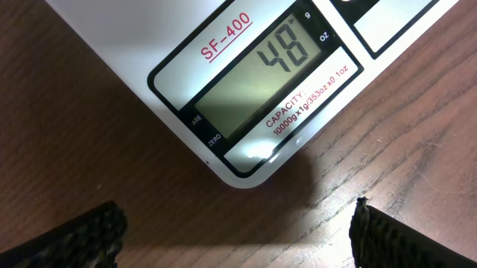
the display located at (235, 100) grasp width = 2 cm
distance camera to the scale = 9 cm
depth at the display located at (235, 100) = 10 cm
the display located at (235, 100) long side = 5 cm
